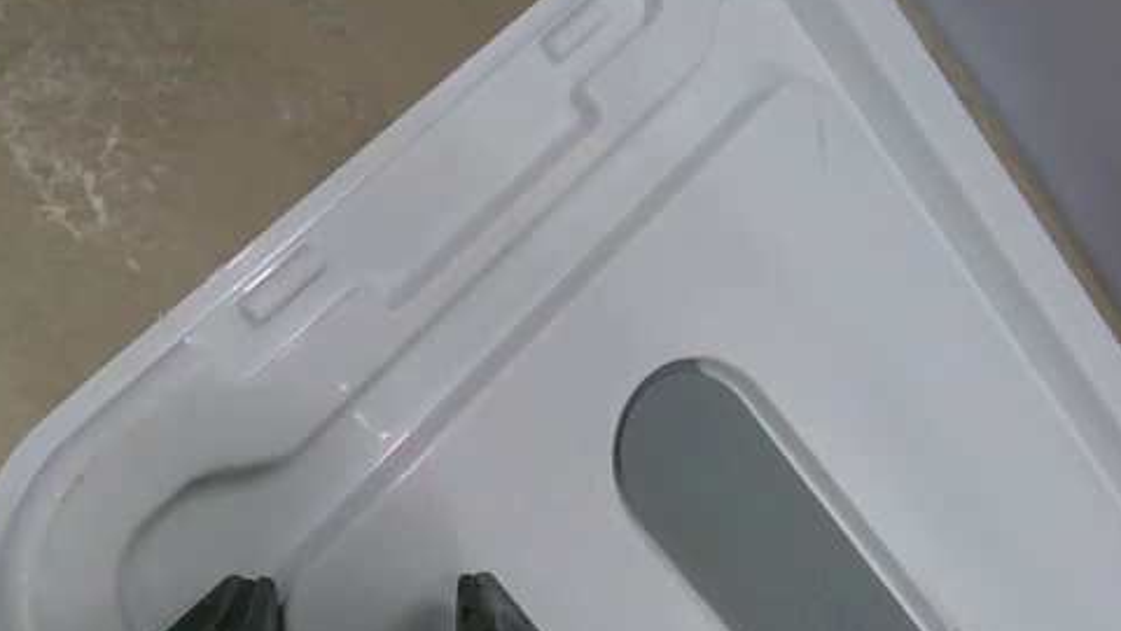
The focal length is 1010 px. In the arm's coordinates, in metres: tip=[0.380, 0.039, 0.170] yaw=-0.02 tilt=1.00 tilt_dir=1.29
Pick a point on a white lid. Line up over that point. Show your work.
White lid: at (687, 220)
Where the gripper would land: (347, 588)
Offset right in the picture ≈ 0.062 m
Offset up in the picture ≈ 0.065 m
Picture right, in the arm's axes = (cos(yaw), sin(yaw)) = (cos(-0.02), sin(-0.02)) = (1.000, -0.020)
Picture up, in the arm's axes = (-sin(yaw), cos(yaw)) = (0.020, 1.000)
Move = offset right * picture right + offset up * picture up = 0.062 * (1.000, -0.020) + 0.065 * (0.020, 1.000) = (0.063, 0.064) m
Goal = tip + move = (0.380, 0.039) + (0.063, 0.064) = (0.443, 0.103) m
Length of the move = sqrt(0.063^2 + 0.064^2) = 0.090 m
Lined up to begin with (within 0.02 m)? 0.090 >= 0.02, so no
